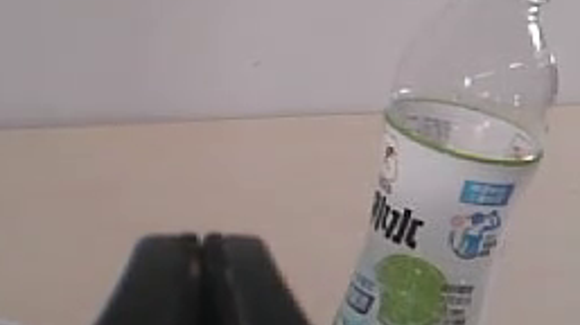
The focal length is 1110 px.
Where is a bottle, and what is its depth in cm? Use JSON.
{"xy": [477, 89], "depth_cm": 46.6}
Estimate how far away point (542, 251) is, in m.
0.71
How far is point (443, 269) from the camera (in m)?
0.48
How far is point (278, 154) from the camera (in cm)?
78.4
